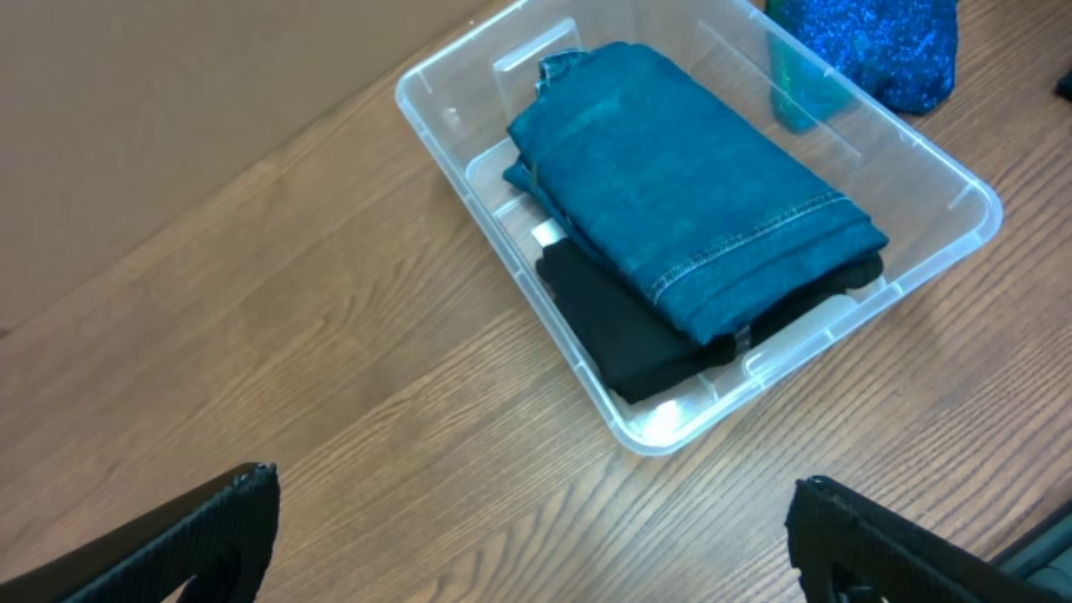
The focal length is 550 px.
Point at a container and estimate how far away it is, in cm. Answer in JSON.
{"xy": [463, 92], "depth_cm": 50.9}
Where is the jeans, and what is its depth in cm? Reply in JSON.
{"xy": [687, 201], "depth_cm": 41.9}
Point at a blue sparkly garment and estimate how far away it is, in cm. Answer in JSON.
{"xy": [883, 41], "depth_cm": 48.9}
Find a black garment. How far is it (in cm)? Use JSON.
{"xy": [645, 354], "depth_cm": 40.6}
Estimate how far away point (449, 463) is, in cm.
47.9
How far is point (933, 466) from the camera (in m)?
0.401
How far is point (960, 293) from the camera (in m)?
0.440
